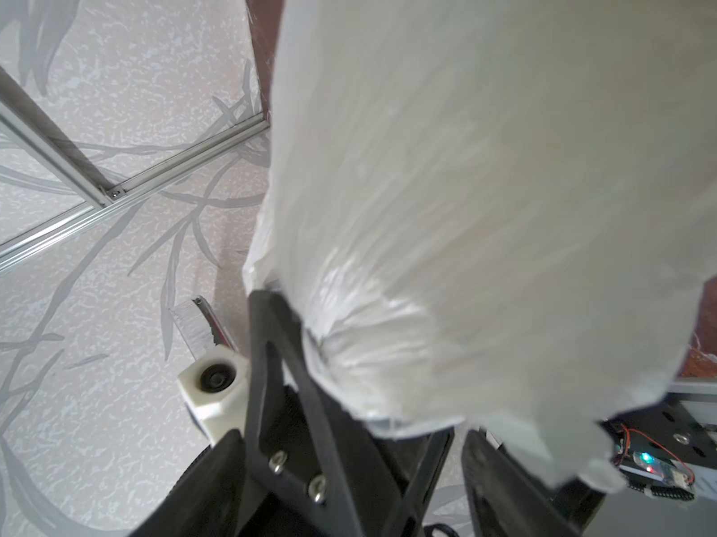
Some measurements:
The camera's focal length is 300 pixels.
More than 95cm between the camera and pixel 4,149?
no
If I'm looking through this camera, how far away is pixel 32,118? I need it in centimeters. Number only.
45.2
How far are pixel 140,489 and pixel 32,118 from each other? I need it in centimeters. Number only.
59.7
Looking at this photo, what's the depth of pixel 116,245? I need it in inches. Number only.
24.7
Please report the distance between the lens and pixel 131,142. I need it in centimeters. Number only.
58.4
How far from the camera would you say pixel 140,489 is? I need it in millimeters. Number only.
519
